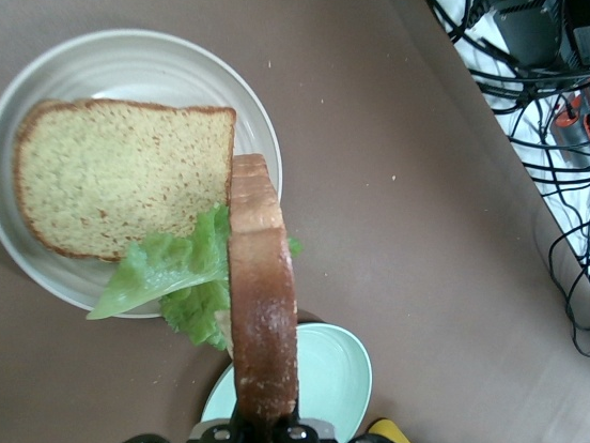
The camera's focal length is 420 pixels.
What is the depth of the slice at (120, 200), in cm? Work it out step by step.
Actual span ~ 11.0 cm
Opposite edges: (116, 260), (127, 101)
Span in the image = sqrt((127 - 116)**2 + (260 - 101)**2) = 159 px
Distance = focal length * actual span / span in the image = 420 * 11.0 / 159 = 29.1 cm
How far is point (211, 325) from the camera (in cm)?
32.6
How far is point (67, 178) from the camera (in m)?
0.268
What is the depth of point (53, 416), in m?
0.327
